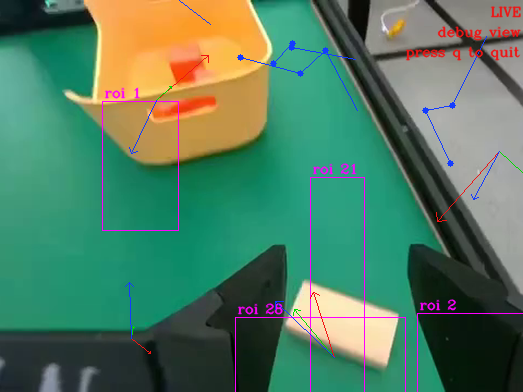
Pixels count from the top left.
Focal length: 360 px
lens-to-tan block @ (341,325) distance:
20 cm
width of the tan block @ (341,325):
3 cm
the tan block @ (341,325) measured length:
6 cm
